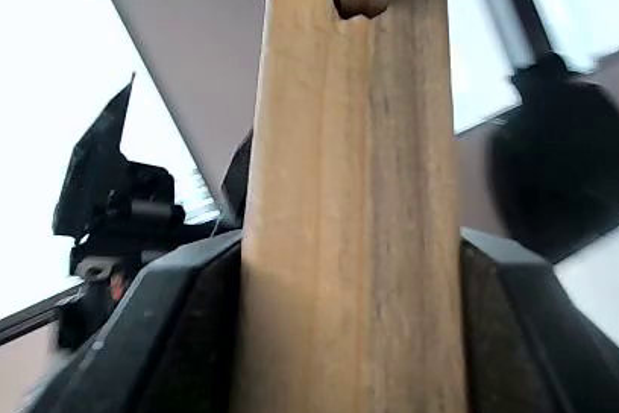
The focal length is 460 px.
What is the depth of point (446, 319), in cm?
7.7
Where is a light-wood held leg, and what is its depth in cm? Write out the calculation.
Position in the image: (352, 99)
Edges: (249, 189), (455, 189)
Apparent size = 455 - 249 = 206 px
Physical size ≈ 3.9 cm
Distance = focal length × physical size / apparent size = 460 × 3.9 / 206 = 8.7 cm
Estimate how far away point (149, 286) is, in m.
0.069
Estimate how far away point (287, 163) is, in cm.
8.6
